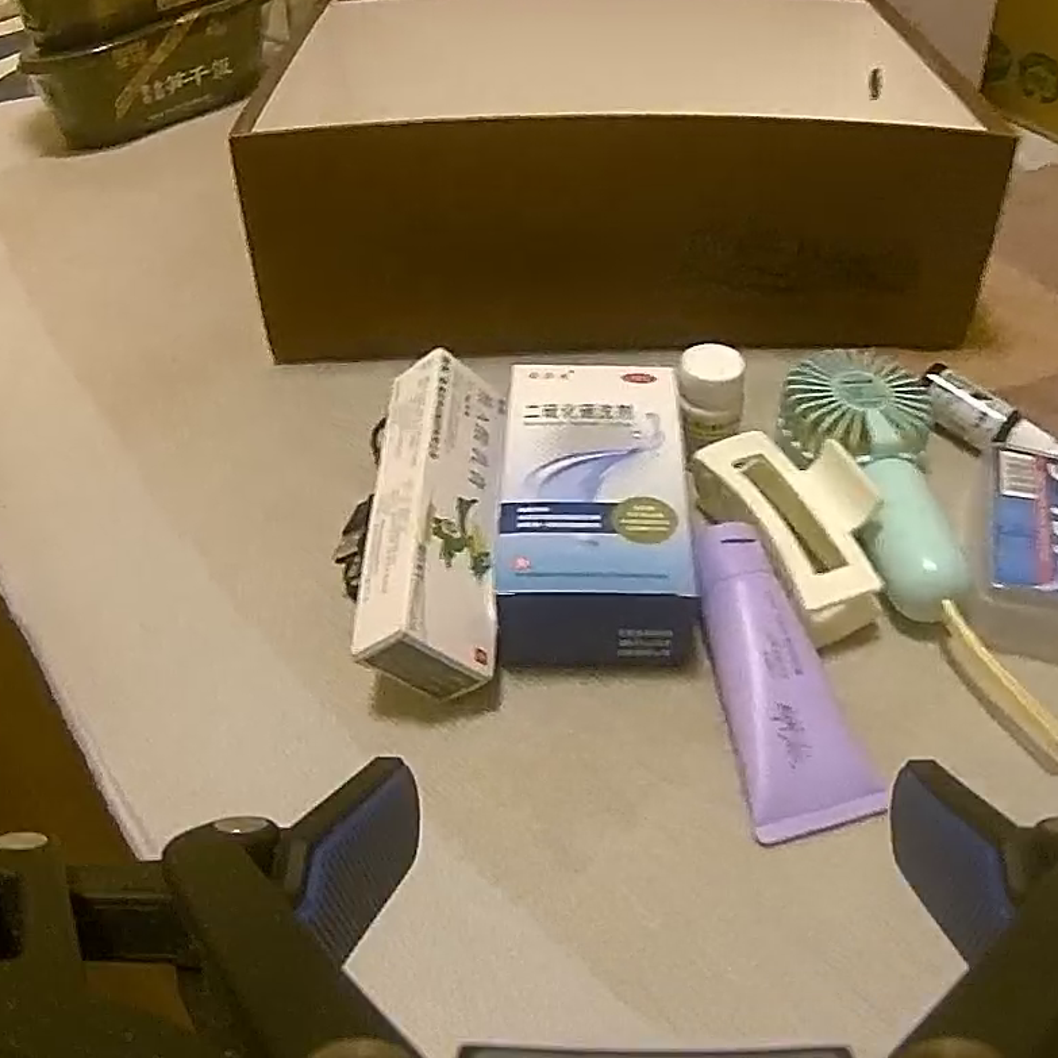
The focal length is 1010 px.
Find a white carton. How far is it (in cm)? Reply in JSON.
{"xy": [430, 520], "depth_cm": 32.3}
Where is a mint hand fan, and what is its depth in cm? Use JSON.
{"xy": [880, 473], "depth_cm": 37.5}
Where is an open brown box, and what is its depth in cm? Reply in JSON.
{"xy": [630, 243], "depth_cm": 42.2}
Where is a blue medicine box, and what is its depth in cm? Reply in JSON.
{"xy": [596, 527], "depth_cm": 32.9}
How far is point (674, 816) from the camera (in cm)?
30.3
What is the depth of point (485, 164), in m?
0.39
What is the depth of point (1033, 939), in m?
0.07
